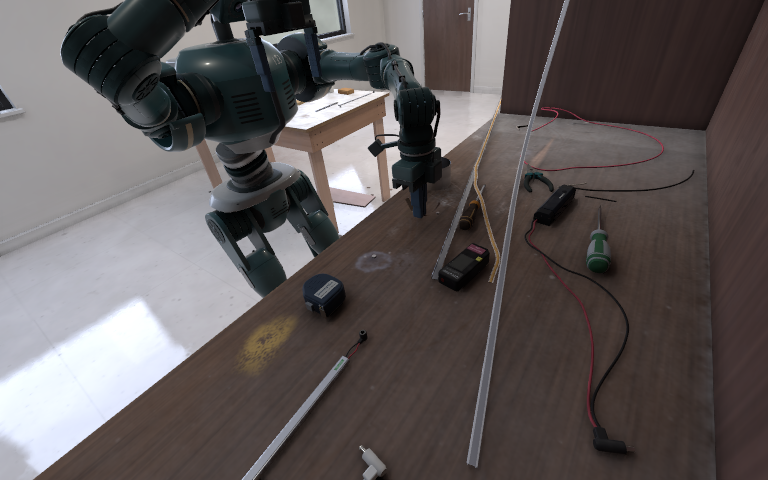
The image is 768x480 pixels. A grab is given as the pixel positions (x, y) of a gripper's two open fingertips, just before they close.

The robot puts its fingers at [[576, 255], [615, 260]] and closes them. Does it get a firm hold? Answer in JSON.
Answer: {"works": true}

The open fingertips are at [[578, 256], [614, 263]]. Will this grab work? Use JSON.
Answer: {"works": true}

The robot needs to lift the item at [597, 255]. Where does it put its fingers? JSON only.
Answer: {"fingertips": [[579, 251], [614, 258]]}

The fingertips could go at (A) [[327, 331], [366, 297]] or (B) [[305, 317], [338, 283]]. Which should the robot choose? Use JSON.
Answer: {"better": "B", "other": "misses"}

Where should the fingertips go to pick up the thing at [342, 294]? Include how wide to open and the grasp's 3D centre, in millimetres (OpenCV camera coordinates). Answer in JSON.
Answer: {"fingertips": [[300, 306], [350, 290]], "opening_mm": 86, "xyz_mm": [-96, 97, 565]}

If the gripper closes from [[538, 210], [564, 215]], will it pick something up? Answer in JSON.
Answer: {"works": true}

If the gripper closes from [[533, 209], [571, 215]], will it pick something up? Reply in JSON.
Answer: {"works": true}

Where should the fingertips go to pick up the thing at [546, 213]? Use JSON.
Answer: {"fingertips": [[542, 201], [573, 210]]}

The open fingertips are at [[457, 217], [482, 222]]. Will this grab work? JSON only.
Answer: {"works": true}

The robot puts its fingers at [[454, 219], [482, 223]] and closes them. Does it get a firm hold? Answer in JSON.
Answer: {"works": true}

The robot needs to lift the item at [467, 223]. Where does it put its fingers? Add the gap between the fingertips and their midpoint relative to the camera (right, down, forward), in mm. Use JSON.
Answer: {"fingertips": [[453, 216], [486, 222]], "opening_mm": 70, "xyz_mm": [179, -43, 715]}

